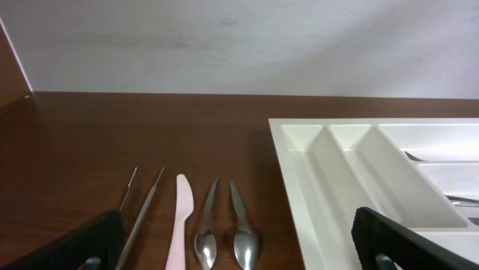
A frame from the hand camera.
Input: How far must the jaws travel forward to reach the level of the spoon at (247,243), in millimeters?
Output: approximately 108 mm
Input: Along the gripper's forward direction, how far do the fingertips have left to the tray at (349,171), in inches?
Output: approximately 7.5 in
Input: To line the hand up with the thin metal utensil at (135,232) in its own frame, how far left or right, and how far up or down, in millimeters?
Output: left: 120 mm and down: 151 mm
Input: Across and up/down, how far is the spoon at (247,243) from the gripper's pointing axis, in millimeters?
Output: right: 8 mm and down: 142 mm
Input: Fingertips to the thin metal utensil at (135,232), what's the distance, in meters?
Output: approximately 0.233 m
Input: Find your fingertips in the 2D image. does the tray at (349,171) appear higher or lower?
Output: higher
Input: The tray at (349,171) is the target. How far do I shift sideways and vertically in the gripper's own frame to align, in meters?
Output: right: 0.143 m and down: 0.108 m
